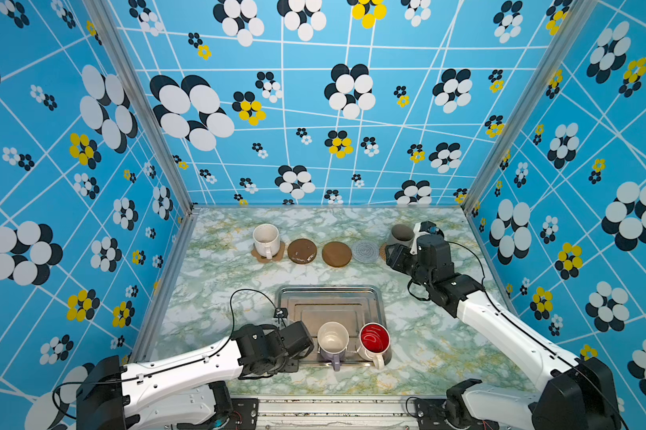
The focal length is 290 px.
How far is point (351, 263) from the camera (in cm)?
105.2
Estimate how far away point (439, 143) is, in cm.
104.8
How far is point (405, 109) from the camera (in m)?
0.947
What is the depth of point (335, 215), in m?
1.202
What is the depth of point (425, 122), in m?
0.983
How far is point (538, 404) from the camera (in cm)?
43.4
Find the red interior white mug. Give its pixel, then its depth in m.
(375, 338), 0.860 m
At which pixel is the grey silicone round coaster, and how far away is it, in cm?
(364, 251), 107.6 cm
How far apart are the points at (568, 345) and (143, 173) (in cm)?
135.3
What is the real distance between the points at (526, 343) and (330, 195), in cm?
87.8
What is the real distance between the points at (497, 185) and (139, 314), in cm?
132.4
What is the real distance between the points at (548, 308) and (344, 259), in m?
0.617
